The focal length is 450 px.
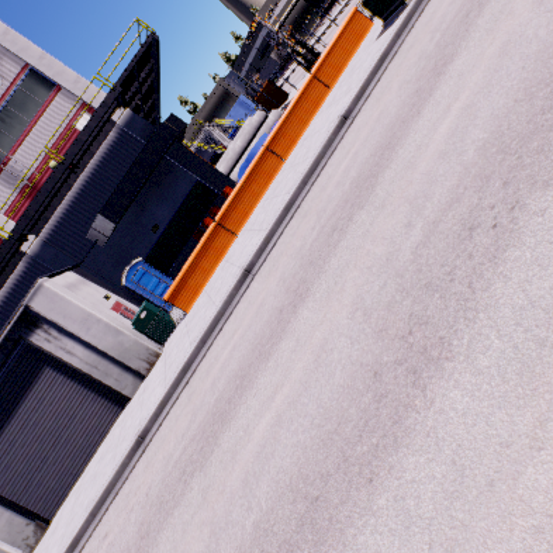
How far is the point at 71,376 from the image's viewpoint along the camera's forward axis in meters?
15.7

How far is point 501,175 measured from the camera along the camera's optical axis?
15.6ft

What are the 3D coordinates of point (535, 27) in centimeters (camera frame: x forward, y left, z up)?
(589, -339, 330)

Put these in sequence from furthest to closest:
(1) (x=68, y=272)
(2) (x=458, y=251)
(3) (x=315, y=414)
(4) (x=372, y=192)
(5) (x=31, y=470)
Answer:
(1) (x=68, y=272) → (5) (x=31, y=470) → (4) (x=372, y=192) → (3) (x=315, y=414) → (2) (x=458, y=251)

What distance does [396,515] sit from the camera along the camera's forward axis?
11.8 feet

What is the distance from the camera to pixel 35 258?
21.8 m

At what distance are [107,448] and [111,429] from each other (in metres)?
1.47

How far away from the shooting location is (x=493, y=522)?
2935mm

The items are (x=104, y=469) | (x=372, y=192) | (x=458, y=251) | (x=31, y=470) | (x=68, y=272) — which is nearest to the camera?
(x=458, y=251)

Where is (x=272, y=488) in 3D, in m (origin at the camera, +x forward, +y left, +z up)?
(5.28, 0.07, -2.33)

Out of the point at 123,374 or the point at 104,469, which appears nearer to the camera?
the point at 104,469

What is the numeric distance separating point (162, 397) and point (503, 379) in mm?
9739

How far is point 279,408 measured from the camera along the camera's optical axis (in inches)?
245

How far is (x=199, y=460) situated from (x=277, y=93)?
92.4 ft

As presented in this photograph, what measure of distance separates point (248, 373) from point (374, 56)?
10.0 m

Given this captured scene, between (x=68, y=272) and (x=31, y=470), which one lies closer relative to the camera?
(x=31, y=470)

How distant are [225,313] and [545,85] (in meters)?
8.64

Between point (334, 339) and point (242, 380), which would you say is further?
point (242, 380)

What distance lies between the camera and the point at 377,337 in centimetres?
511

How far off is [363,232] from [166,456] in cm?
614

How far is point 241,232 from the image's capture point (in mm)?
15943

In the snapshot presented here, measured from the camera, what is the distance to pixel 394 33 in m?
12.3

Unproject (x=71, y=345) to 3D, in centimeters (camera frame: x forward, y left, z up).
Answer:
(1531, 711, -231)
